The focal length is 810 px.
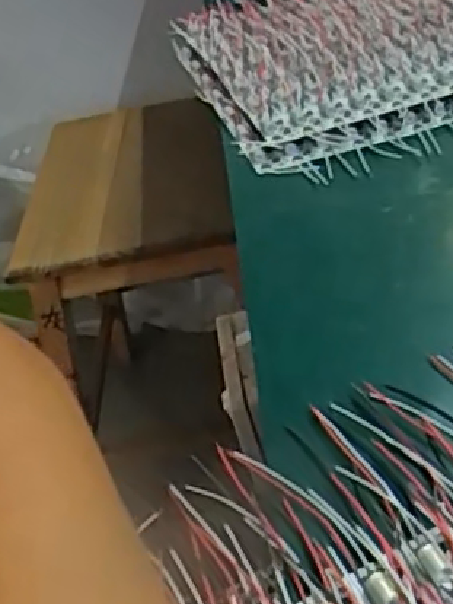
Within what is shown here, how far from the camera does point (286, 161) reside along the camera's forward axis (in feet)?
1.791

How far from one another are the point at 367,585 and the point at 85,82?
4.328 ft

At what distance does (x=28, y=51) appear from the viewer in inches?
58.14

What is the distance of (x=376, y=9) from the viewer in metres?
0.683

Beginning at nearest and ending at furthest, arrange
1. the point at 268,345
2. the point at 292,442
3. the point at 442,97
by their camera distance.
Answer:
the point at 292,442 → the point at 268,345 → the point at 442,97

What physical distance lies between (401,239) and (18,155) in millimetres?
1186

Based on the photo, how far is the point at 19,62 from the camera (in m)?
1.493

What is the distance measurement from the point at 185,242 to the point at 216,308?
506 millimetres

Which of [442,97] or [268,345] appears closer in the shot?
[268,345]

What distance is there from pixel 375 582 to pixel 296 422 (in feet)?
0.294

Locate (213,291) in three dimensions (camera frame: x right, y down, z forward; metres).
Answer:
(-0.019, -0.017, 1.381)

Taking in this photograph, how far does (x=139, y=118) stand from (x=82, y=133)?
0.291 ft

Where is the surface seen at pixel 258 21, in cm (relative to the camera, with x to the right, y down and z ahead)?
(2.9, -23.7, 69.8)

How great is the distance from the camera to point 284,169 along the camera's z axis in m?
0.544

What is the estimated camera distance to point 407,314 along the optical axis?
1.352 ft

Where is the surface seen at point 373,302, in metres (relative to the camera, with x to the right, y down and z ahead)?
(0.078, 0.000, 0.423)

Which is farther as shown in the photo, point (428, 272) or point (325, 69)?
point (325, 69)

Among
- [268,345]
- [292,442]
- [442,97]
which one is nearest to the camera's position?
[292,442]

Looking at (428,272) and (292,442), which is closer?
(292,442)

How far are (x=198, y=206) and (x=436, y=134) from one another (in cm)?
39.1

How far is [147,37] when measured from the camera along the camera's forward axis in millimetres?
1365

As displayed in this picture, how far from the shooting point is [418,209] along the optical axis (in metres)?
0.488

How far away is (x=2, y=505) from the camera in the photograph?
0.235 metres
